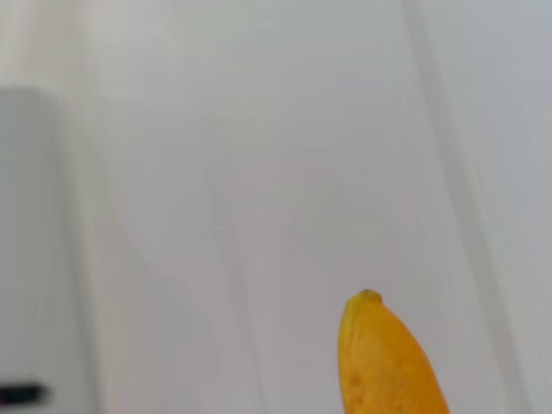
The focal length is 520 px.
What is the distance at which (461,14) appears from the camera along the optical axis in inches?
16.61

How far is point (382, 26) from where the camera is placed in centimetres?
45.6

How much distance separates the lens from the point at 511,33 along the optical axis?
0.403 meters

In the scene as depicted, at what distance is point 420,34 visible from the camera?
1.440 ft

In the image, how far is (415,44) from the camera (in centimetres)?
44.1
